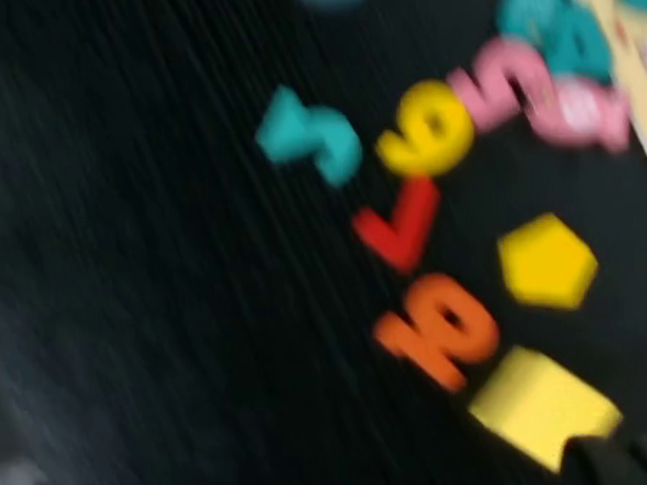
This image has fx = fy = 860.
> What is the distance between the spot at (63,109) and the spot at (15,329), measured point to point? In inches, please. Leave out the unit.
3.7
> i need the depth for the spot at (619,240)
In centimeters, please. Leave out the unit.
38.7
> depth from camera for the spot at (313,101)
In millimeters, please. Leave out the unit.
375
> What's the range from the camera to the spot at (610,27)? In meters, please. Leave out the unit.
0.393
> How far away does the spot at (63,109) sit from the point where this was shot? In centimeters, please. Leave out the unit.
36.2
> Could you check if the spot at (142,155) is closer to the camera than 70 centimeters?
yes
